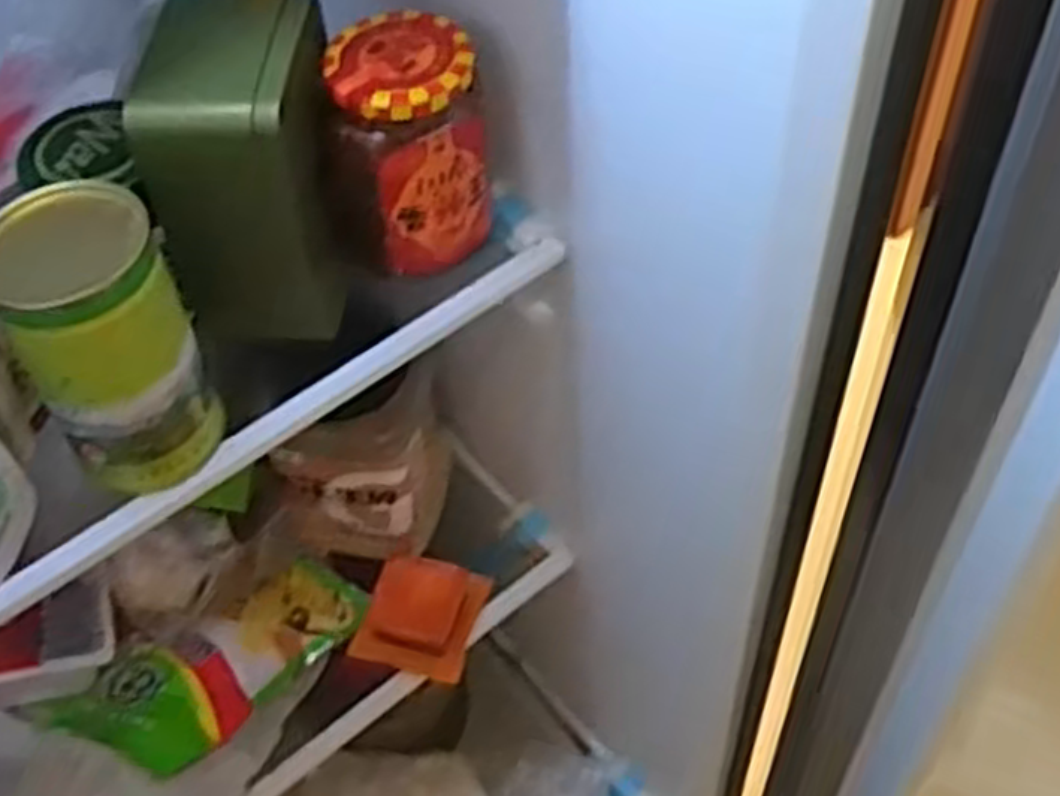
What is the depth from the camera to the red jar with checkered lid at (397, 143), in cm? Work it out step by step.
Edges: (388, 11), (432, 275)
Actual span across the line of sight ~ 12.2 cm
Apparent span = sqrt((432 - 388)**2 + (275 - 11)**2) = 268 px
Focal length ~ 1190 px
Depth = focal length * actual span / apparent span = 1190 * 12.2 / 268 = 54.2 cm
